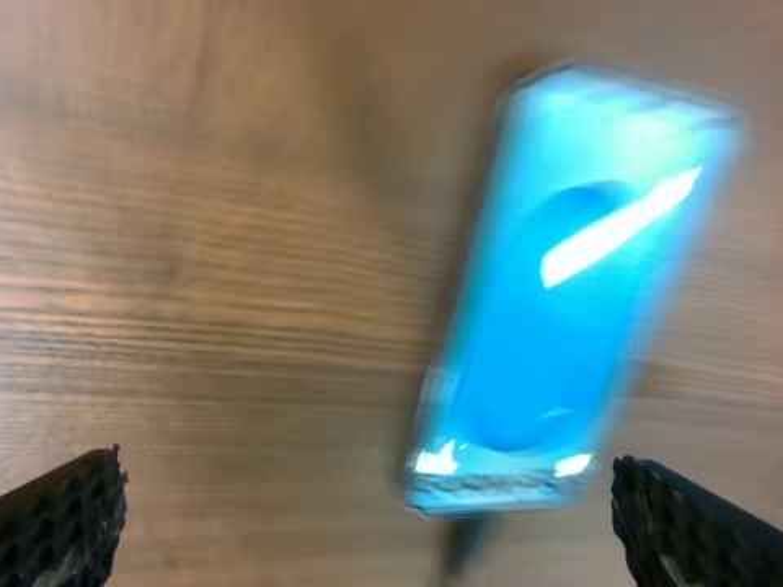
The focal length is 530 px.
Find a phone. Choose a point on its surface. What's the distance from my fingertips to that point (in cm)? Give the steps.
Where the fingertips would meet: at (374, 482), depth ~ 9.5 cm
Phone: at (615, 147), depth ~ 15.3 cm
Forward = object depth - fingertip depth = 15.3 - 9.5 = 5.8 cm
Right of the fingertips ~ 7.0 cm
Down from the fingertips ~ -7.7 cm
Total distance = sqrt(forward**2 + right**2 + down**2) = sqrt(5.8**2 + 7.0**2 + (-7.7)**2) = 11.9 cm
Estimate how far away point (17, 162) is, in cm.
11.7
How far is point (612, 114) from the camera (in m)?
0.15
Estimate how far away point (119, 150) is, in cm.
12.2
